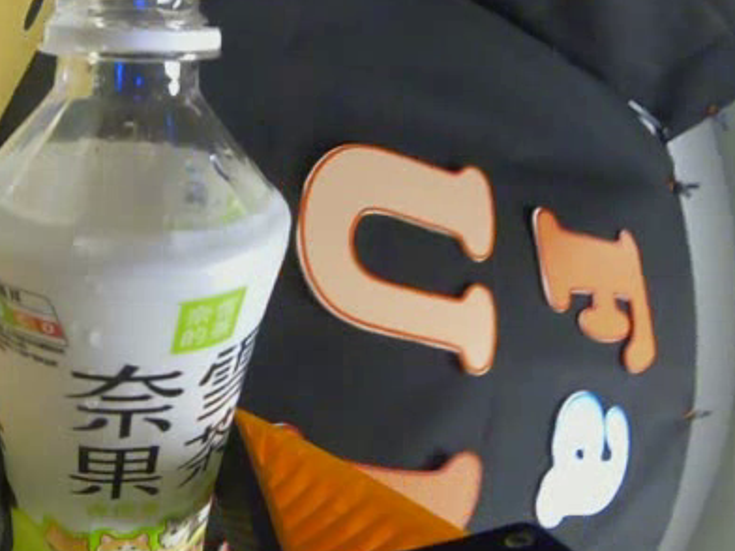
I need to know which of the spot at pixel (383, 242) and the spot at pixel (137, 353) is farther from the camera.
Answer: Probably the spot at pixel (383, 242).
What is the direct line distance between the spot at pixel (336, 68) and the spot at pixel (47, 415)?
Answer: approx 0.758 meters
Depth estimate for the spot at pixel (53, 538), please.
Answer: It's about 0.111 meters away.
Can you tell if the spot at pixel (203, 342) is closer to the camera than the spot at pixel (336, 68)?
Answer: Yes
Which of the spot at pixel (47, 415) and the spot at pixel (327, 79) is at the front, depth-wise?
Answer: The spot at pixel (47, 415), by the look of it.
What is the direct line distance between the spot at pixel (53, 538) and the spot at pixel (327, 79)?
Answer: Just about 0.733 meters.
